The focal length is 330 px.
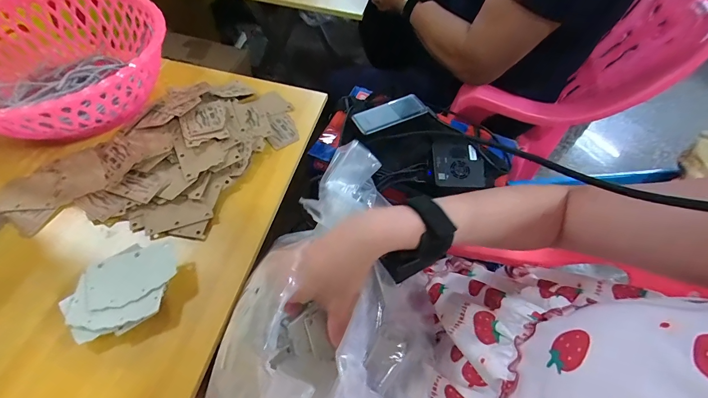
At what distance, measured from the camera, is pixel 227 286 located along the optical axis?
1.246 ft

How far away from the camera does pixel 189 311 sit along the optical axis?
1.176 feet

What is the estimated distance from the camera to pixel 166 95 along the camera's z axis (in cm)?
53.1

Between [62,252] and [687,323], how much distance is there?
1.856 feet

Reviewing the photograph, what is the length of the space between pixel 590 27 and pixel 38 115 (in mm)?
841

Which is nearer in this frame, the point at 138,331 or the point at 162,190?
the point at 138,331

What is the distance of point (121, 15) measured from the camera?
553mm

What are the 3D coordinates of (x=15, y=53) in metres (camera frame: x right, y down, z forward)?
(-0.542, -0.234, 0.527)

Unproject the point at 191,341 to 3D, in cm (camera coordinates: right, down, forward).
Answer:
(-17.0, 14.9, 34.4)

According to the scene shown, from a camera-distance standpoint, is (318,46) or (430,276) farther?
(318,46)

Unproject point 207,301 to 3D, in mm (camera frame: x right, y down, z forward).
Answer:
(-163, 115, 368)

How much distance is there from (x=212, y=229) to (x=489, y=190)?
0.332 metres

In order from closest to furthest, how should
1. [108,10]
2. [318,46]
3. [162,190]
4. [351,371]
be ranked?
[351,371], [162,190], [108,10], [318,46]

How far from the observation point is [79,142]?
0.479 metres

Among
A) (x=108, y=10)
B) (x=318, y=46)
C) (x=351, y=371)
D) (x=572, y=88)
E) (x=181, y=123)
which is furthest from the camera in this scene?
(x=318, y=46)

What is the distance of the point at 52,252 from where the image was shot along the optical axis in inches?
15.34

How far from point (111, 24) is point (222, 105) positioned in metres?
0.279

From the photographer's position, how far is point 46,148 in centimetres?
47.6

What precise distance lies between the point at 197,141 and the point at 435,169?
0.344 meters

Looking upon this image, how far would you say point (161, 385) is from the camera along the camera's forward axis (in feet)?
1.049

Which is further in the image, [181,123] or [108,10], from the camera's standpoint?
[108,10]

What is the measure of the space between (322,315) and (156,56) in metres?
0.437

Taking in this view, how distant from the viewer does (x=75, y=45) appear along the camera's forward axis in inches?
22.26
